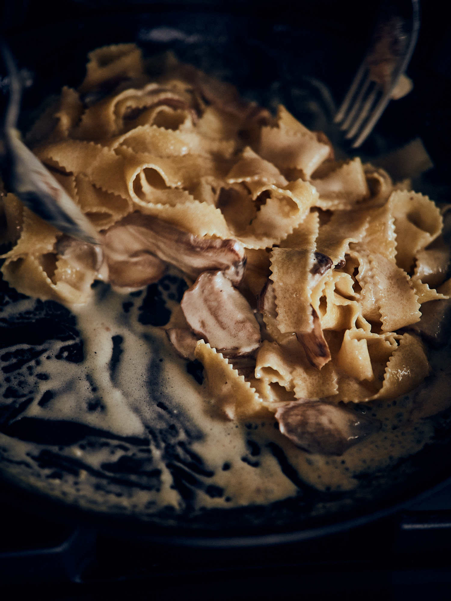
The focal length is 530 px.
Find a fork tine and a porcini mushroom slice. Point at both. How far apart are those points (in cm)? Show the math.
Fork tine: pixel (350, 93), depth ≈ 33.5 cm
Porcini mushroom slice: pixel (175, 246), depth ≈ 26.4 cm
Offset across the image ≈ 14.6 cm
Depth offset = 33.5 − 26.4 = 7.1 cm
Straight-line distance = √(offset across the image² + depth offset²) = √(14.6² + 7.1²) = 16.2 cm
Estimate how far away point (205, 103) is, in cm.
33.8
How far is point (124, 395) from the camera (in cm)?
23.7
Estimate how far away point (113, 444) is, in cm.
22.2
